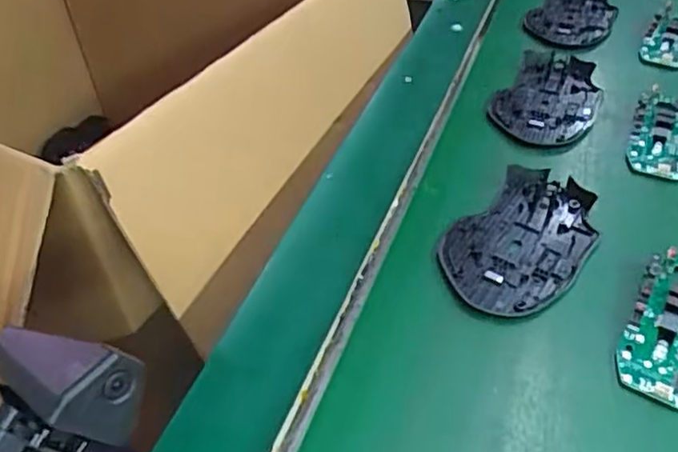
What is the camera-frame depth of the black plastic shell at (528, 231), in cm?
37.8
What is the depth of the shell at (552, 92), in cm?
50.2
